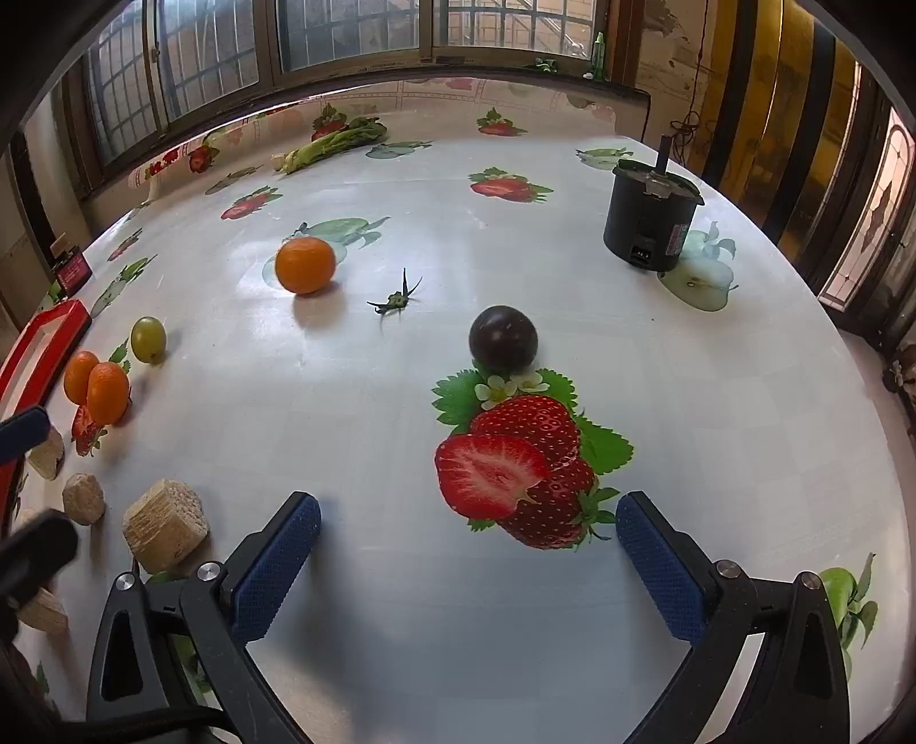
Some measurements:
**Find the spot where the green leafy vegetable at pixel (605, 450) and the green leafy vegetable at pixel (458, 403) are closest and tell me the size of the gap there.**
About 4 centimeters.

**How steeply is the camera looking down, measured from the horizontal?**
About 51°.

